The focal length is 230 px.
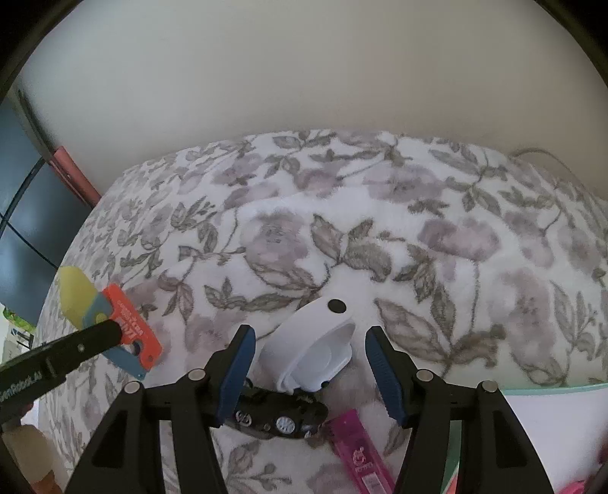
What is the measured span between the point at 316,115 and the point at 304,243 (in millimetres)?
226

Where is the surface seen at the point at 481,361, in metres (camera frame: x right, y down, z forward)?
(0.109, 0.058, 0.109)

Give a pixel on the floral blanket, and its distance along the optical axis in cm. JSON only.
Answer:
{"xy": [380, 228], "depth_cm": 17.6}

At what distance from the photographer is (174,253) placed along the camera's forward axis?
0.229 m

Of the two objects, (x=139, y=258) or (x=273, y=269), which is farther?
(x=139, y=258)

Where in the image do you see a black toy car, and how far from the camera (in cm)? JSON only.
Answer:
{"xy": [277, 416], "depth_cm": 9.7}

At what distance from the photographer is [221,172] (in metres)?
0.289

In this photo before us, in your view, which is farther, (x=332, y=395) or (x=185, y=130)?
(x=185, y=130)

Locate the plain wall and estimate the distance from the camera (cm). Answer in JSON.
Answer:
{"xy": [304, 76], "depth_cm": 24.0}

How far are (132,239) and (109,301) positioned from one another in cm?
21.2

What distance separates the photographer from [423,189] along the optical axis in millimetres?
185

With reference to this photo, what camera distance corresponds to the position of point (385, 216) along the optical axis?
0.591 feet

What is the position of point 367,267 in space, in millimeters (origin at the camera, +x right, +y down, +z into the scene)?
(42, -1, 161)

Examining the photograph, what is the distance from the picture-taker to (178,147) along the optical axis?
16.82 inches

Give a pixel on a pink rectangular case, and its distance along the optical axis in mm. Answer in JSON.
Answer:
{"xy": [361, 452], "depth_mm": 96}

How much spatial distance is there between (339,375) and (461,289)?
98 mm

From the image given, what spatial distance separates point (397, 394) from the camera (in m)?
0.065

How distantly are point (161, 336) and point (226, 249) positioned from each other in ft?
0.338

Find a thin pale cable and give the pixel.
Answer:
(540, 151)

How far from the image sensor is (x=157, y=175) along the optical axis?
1.233 ft

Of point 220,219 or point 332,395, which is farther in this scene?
point 220,219

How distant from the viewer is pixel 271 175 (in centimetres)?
25.0
